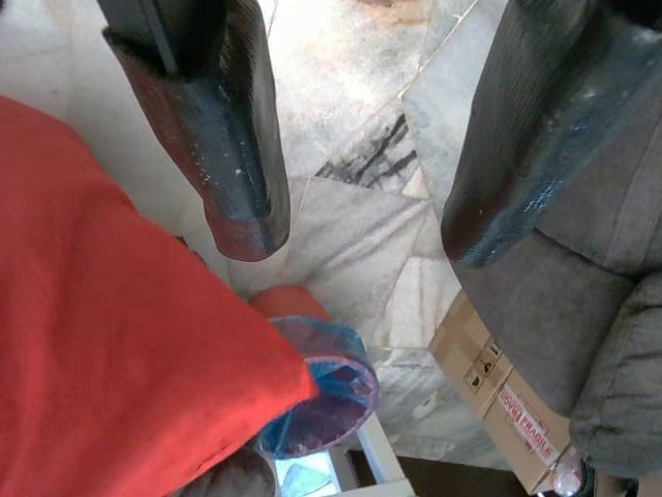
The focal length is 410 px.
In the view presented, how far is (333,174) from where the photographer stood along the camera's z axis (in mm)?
807

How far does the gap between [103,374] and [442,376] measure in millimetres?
1131

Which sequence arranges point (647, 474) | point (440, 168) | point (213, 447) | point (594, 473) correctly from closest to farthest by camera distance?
point (213, 447) < point (647, 474) < point (594, 473) < point (440, 168)

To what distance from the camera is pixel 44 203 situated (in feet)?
1.262

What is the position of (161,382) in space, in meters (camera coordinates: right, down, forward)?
(-0.120, 0.092, 0.285)

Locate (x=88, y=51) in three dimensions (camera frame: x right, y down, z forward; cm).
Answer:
(-35.9, -29.4, 59.1)

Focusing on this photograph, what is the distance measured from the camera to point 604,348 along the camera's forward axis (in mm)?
529

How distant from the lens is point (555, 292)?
2.078 feet

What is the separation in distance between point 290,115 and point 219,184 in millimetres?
701

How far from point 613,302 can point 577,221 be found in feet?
0.408

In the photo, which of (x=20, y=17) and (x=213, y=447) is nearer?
(x=213, y=447)

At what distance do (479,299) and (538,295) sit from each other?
129 millimetres

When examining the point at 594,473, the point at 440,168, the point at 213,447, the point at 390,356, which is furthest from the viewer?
the point at 390,356

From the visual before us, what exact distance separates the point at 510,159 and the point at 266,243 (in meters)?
0.051

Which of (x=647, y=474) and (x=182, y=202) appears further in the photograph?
(x=182, y=202)

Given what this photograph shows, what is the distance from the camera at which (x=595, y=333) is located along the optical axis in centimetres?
57.0

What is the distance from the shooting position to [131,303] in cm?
32.0

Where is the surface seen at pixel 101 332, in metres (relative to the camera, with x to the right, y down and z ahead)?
(-0.168, 0.059, 0.294)

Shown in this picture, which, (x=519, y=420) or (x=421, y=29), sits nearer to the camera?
(x=421, y=29)

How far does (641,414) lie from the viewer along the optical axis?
491 millimetres

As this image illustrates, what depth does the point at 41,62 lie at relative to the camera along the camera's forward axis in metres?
0.584

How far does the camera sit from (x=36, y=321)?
0.903 ft

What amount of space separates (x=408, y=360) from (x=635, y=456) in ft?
2.241
